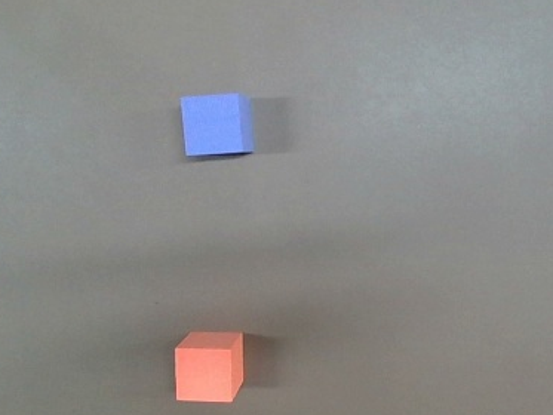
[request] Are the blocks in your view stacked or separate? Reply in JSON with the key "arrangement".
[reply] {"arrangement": "separate"}
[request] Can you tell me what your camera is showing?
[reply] I see two cube-shaped blocks, one blue and one orange-red, resting apart on a plain grey surface.
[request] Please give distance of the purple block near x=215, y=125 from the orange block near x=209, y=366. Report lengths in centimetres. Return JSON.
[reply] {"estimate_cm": 25.8}
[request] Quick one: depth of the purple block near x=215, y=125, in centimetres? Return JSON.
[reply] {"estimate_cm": 59.4}
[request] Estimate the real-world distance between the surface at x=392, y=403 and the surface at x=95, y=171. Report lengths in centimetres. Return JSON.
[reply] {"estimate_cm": 43.8}
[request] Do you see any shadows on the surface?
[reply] Yes, there are shadows on the surface.
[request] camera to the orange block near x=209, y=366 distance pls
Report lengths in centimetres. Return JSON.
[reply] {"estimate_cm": 62.6}
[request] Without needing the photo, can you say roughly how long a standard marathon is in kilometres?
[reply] About 42 kilometres
